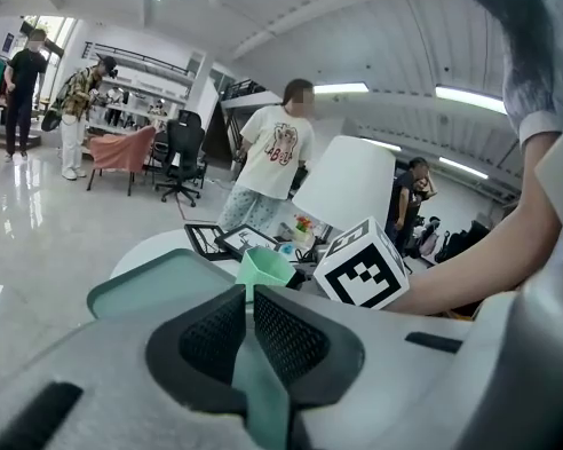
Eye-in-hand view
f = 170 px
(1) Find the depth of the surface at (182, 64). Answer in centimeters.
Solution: Estimated at 256.3 cm.
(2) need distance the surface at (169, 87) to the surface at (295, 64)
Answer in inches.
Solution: 97.5 in
